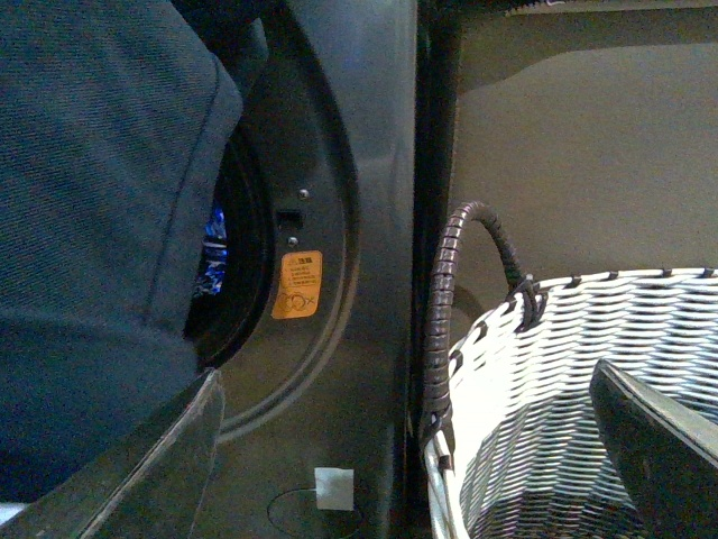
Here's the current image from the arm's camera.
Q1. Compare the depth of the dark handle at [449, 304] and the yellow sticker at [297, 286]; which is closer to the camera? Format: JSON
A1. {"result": "dark handle"}

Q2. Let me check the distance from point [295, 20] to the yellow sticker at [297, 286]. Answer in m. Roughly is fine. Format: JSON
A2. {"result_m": 0.19}

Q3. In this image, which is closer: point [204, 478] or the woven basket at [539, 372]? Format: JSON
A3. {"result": "point [204, 478]"}

